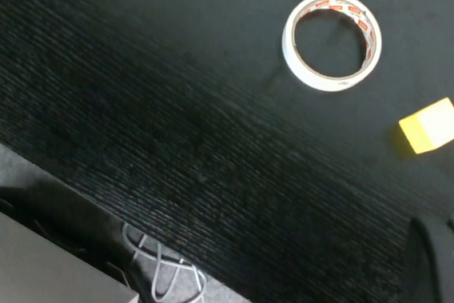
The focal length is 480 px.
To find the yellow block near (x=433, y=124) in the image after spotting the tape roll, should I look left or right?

Right

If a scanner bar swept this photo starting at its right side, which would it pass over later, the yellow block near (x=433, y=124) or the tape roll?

The tape roll

